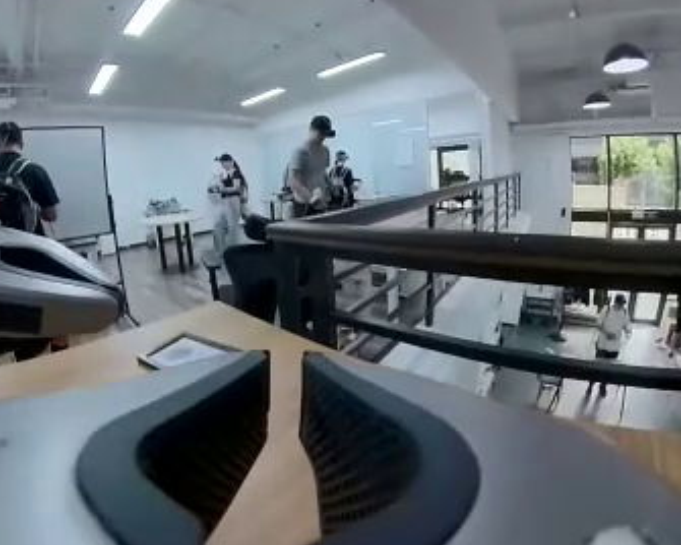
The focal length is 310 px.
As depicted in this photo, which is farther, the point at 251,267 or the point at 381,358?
the point at 381,358

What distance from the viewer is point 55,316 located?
136 mm

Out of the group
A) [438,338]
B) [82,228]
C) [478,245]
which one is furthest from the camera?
[82,228]

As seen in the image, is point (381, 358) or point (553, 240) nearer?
point (553, 240)

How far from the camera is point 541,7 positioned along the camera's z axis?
3131 millimetres

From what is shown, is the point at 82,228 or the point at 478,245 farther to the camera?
the point at 82,228

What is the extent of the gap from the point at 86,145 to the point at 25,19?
2.713m

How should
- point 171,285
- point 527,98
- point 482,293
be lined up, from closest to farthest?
point 482,293, point 171,285, point 527,98

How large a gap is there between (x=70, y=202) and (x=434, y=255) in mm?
2581

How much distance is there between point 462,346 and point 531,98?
7.376 metres

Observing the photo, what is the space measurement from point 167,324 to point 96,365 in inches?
9.63

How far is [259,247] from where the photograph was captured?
3.872ft

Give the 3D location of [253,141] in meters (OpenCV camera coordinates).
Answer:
(-1.890, -2.863, 6.130)

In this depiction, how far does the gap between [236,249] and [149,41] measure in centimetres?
478.2

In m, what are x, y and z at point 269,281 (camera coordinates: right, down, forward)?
(-0.311, 0.046, 1.340)

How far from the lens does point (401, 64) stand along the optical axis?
15.271 ft

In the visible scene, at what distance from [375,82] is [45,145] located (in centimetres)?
515.4

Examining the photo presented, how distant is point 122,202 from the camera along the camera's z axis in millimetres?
4700

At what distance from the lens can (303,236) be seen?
0.802m

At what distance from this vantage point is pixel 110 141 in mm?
4422

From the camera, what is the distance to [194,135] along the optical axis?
17.630ft

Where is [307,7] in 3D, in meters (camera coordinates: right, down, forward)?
(-0.334, -3.692, 3.315)

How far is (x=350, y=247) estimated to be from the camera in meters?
0.719
